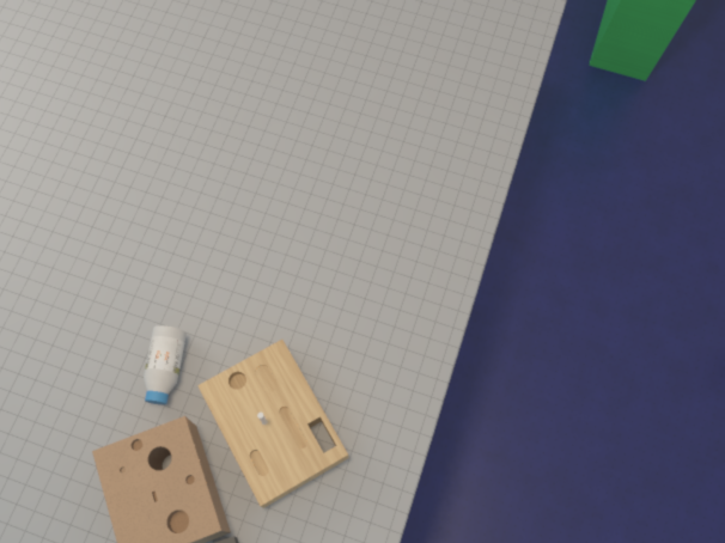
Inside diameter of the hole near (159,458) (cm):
3.0
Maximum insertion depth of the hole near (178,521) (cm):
2.2
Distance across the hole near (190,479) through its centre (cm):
1.1
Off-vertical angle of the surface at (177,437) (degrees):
90
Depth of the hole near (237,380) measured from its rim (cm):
1.7
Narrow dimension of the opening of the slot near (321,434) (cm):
2.0
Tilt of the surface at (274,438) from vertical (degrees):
90
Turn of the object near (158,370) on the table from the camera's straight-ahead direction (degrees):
3
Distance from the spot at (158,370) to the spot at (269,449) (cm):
18.6
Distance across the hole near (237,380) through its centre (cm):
2.5
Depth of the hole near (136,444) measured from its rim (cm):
1.1
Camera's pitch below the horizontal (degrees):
69
